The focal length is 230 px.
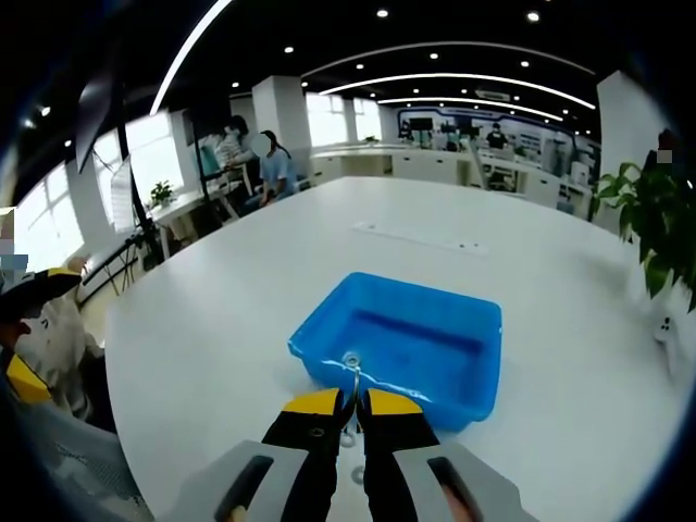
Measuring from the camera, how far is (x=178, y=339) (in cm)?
25.8

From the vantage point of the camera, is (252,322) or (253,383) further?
(252,322)

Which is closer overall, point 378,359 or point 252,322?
point 378,359

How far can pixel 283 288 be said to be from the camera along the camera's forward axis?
13.44 inches

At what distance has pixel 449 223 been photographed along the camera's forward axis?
1.617 ft

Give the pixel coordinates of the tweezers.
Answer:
(356, 383)

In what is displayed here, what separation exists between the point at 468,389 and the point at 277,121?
13.810 ft

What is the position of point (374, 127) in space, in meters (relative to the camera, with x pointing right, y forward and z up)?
(0.647, 5.430, 4.217)

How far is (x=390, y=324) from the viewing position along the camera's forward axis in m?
0.256

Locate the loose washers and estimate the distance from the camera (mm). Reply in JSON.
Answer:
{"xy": [358, 474], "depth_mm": 128}

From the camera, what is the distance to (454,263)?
354mm

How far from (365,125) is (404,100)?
1.331m

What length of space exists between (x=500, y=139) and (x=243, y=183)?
498.7cm

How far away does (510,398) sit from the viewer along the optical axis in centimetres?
15.7

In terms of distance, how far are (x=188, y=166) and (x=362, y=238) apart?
15.147 ft

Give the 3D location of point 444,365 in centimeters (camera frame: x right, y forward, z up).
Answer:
(9.2, 20.4, -8.8)

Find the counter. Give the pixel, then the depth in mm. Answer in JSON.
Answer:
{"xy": [219, 327], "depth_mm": 277}

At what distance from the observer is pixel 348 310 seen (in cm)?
26.1

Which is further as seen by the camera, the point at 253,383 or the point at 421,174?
the point at 421,174

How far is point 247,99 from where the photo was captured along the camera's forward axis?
10.811ft
